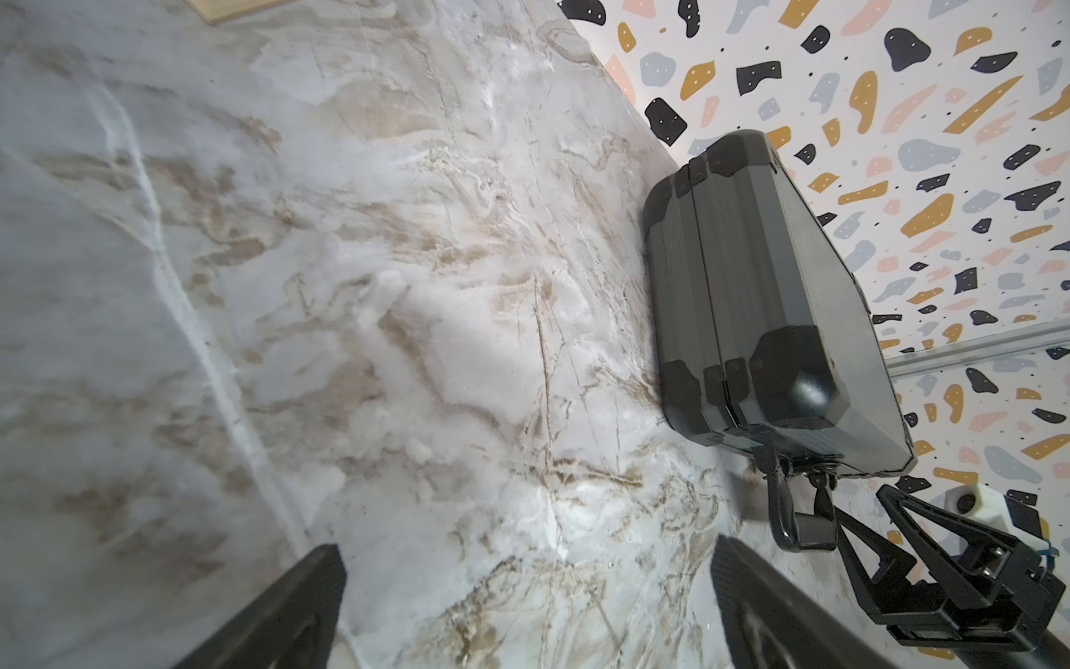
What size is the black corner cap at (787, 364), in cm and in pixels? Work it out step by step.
Real size ≈ 5.8 cm
Edges: (773, 330), (813, 429)
Apparent size = √((813 - 773)² + (429 - 330)²) = 107 px
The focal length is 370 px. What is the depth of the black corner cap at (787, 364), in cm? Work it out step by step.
Distance from the camera = focal length × real size / apparent size = 370 × 5.8 / 107 = 20.1 cm
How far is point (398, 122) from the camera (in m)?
0.19
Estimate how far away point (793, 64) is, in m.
0.39
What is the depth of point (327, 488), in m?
0.13
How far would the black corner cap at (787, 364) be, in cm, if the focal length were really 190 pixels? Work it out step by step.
Distance from the camera = focal length × real size / apparent size = 190 × 5.8 / 107 = 10.3 cm
